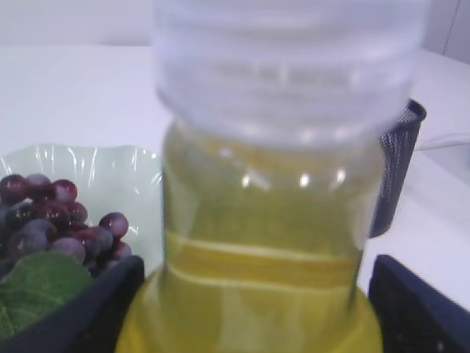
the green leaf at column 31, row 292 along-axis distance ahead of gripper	0.048 m.
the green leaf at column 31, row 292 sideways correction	0.102 m to the left.
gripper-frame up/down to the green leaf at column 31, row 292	0.040 m down.
